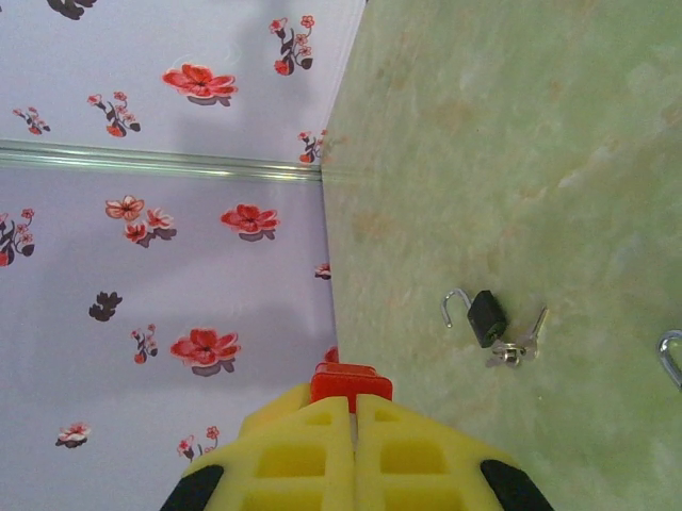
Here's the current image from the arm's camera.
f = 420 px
* **less depth (the spot at [262, 219] vs the spot at [255, 448]):** The spot at [255, 448]
* **depth to the spot at [647, 270]:** 189 millimeters
* **camera range to the spot at [242, 458]:** 63 millimeters
* **nearer item, the spot at [578, 306] vs the spot at [34, 356]:** The spot at [578, 306]
* **distance camera to the spot at [361, 77]:** 607 millimeters
* **Distance (the spot at [34, 356], the spot at [361, 77]):** 683 millimeters
* **est. distance the spot at [262, 219] to the spot at [578, 306]:** 722 millimeters
